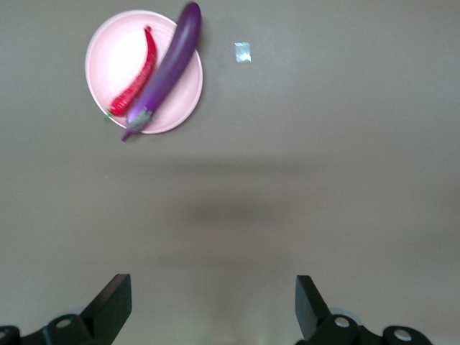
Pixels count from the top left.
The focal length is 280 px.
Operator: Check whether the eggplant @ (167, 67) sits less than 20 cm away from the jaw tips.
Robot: Nope.
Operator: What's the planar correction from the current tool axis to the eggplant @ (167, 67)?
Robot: Left by 9.3 cm / up by 20.7 cm.
